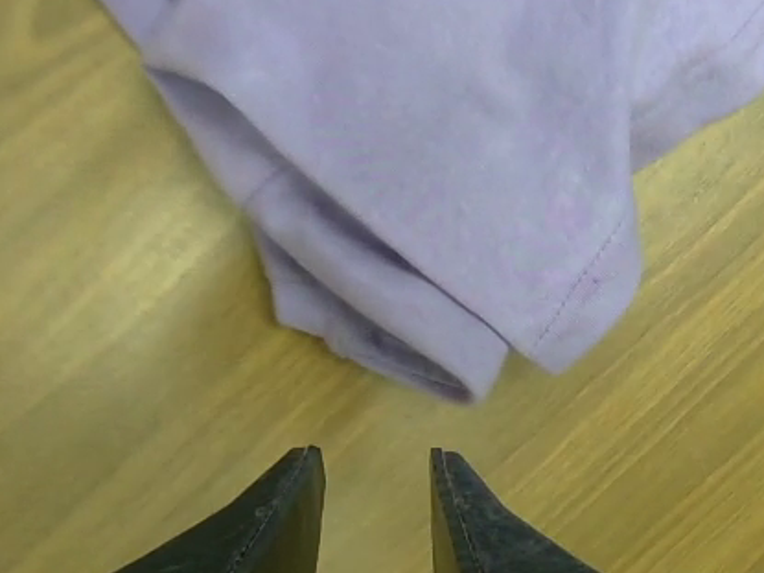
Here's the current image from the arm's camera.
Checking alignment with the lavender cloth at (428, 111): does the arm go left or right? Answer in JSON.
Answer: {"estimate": "right"}
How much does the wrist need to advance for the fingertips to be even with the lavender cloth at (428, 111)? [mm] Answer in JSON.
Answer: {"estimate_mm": 78}
